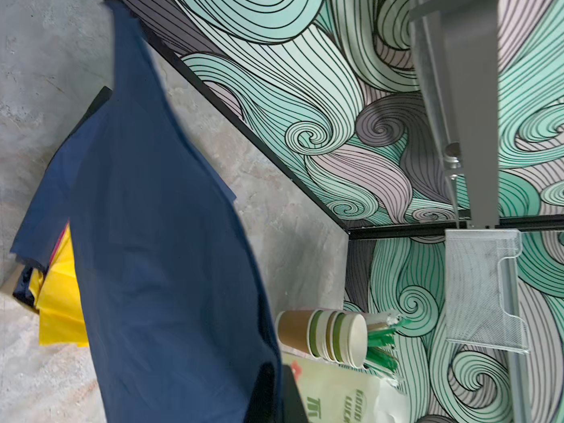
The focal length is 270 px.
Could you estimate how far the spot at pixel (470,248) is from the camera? About 722 mm
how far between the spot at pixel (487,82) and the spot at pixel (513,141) About 374 mm
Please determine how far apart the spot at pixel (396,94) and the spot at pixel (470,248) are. About 469 mm
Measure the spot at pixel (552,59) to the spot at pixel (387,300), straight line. About 665 mm
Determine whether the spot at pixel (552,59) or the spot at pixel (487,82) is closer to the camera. The spot at pixel (487,82)
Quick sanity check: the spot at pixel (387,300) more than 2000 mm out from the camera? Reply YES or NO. NO
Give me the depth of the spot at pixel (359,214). About 913 mm
